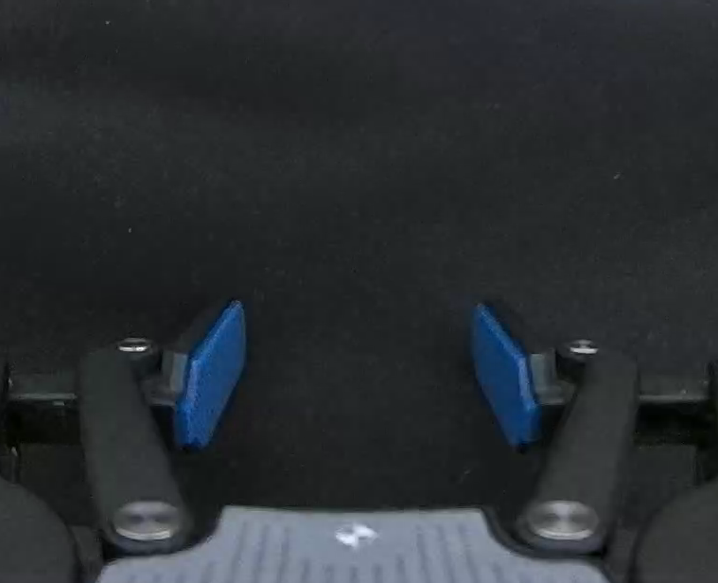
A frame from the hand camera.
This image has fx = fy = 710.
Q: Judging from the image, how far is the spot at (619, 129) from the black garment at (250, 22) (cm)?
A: 11.0
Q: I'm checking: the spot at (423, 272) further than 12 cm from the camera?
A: Yep.
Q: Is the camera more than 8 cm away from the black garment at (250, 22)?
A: Yep.
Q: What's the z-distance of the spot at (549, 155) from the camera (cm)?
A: 19.1
